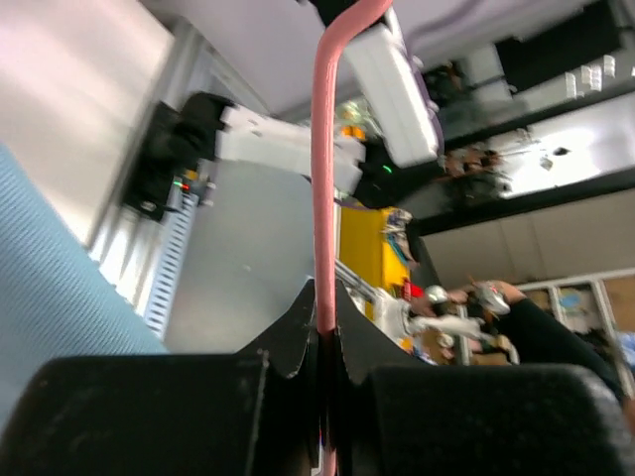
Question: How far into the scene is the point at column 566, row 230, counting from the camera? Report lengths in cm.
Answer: Roughly 455.1 centimetres.

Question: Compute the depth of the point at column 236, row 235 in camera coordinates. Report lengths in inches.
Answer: Roughly 28.5 inches.

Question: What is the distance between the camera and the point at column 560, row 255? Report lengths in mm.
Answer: Roughly 4673 millimetres.

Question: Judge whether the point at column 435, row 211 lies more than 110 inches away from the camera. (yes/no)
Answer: Yes.

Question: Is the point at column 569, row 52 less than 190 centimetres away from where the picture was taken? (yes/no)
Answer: Yes.

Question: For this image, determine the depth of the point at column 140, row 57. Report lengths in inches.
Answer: Roughly 24.0 inches.

